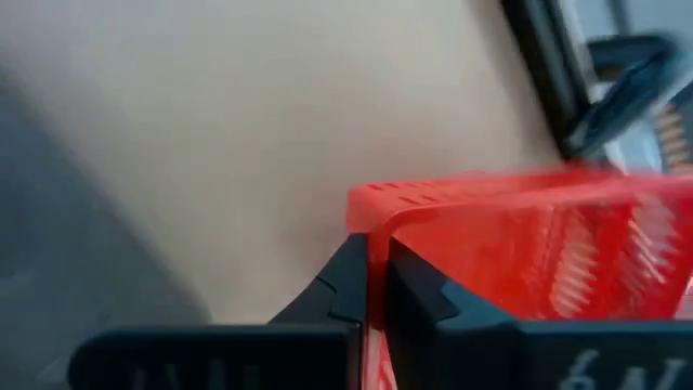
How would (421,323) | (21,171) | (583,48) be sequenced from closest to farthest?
(421,323), (21,171), (583,48)

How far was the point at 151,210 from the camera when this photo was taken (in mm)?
157

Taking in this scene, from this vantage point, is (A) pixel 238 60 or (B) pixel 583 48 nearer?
(A) pixel 238 60

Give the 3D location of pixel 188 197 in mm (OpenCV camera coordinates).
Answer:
(-72, 2, 161)

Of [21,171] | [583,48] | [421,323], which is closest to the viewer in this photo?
[421,323]

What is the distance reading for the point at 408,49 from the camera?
7.08 inches

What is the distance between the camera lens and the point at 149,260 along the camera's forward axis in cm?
16.1

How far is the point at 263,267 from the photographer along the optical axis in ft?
0.586

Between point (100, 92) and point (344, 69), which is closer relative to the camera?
point (100, 92)

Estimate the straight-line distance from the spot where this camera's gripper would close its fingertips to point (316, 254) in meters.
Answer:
0.083

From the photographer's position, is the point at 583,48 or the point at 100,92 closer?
the point at 100,92

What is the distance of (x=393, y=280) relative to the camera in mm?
83

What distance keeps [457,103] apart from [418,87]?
2.6 cm

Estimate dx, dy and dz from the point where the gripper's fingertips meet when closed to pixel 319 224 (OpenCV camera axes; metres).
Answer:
(-0.024, -0.002, 0.074)

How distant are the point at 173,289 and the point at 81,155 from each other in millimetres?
71

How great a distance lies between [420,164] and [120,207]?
14.8 centimetres

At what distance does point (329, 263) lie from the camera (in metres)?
0.082

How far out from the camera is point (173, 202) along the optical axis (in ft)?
0.522

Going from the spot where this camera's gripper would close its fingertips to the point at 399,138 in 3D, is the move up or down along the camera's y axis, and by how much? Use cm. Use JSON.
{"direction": "up", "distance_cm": 4.8}

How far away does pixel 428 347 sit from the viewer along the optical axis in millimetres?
63

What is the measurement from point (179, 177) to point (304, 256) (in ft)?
0.236

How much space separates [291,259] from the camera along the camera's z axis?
0.183 m

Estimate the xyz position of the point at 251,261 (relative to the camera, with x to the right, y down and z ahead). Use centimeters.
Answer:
(-4.7, 3.4, 17.6)

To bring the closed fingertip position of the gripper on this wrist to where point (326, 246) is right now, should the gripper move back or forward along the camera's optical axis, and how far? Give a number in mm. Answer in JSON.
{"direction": "forward", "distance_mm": 78}

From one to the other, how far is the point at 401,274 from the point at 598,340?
45mm

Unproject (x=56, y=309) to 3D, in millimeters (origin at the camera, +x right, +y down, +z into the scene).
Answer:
(-128, 51, 153)

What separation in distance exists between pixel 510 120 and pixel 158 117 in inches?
7.42
